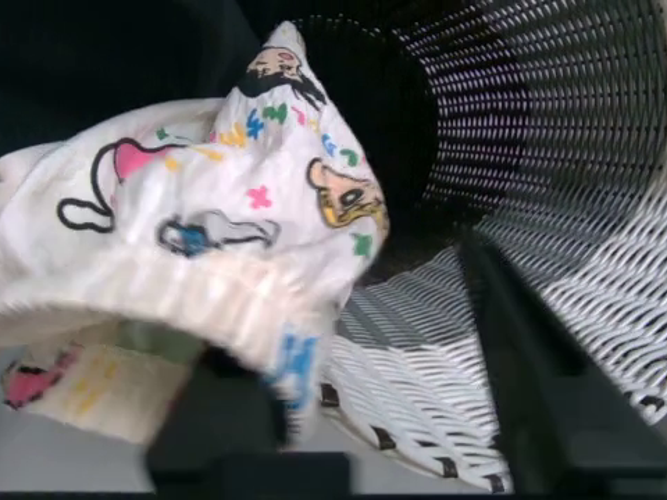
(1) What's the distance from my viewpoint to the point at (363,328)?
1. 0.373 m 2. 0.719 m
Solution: 1
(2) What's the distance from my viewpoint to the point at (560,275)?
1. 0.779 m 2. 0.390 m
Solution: 2
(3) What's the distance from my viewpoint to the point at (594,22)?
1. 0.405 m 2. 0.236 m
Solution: 1
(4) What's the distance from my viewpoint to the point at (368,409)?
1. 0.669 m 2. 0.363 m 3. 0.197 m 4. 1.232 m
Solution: 3
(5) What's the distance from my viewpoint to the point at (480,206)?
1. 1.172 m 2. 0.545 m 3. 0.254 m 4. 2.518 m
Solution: 2
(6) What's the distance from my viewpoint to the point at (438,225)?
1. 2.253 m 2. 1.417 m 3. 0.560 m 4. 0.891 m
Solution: 3
